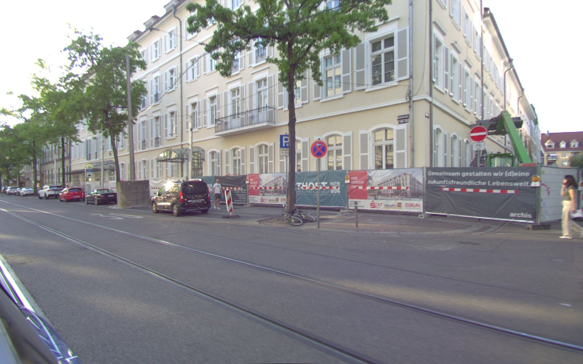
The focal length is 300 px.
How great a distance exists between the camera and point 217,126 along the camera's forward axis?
2219 cm

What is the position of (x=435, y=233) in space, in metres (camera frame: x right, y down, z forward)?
(4.27, 1.48, 8.72)

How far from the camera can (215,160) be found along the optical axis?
2275 centimetres

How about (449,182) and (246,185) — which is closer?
(449,182)

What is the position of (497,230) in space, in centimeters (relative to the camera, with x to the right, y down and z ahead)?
(667, 151, 960)

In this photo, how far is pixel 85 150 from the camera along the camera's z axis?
42.6 m

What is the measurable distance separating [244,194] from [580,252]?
51.0 ft

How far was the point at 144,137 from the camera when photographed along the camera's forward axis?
31020 millimetres

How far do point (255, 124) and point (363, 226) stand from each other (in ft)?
37.8

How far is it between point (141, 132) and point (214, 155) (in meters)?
13.1

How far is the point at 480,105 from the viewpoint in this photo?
69.3 feet

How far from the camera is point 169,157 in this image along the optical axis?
27.4 m

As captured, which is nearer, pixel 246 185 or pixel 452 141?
pixel 452 141

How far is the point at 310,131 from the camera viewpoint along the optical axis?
1658cm

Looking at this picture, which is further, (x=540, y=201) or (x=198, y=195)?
(x=198, y=195)

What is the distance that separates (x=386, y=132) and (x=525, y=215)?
608cm

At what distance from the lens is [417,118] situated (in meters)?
12.8

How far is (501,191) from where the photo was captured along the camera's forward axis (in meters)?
10.3

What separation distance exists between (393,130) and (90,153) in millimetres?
43081

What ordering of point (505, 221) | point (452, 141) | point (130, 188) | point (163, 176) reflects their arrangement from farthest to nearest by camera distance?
point (163, 176) > point (130, 188) > point (452, 141) > point (505, 221)

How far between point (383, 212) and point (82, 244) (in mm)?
11273

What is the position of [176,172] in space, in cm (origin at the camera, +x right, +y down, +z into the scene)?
(-952, -74, 2620)

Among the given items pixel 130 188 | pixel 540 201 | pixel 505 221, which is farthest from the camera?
pixel 130 188
